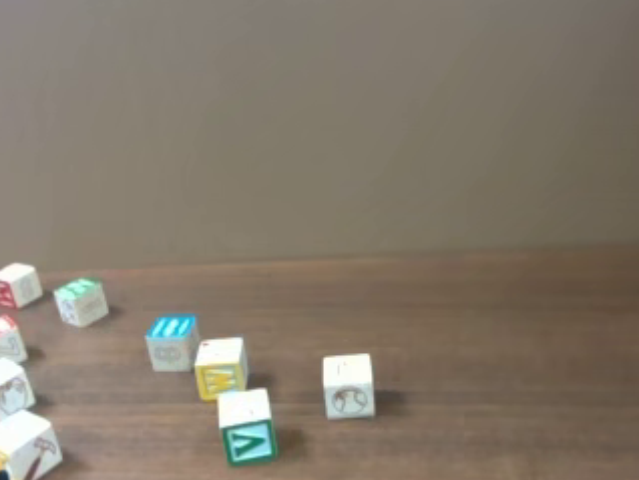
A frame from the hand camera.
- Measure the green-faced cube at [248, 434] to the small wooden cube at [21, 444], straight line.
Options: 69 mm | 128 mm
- 128 mm
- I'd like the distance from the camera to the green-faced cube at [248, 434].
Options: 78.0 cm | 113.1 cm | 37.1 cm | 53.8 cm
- 37.1 cm
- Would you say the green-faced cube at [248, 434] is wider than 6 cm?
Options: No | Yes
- No
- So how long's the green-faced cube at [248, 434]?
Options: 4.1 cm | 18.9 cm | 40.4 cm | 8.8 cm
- 4.1 cm
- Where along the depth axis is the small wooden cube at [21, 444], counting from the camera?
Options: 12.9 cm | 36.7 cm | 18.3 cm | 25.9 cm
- 36.7 cm
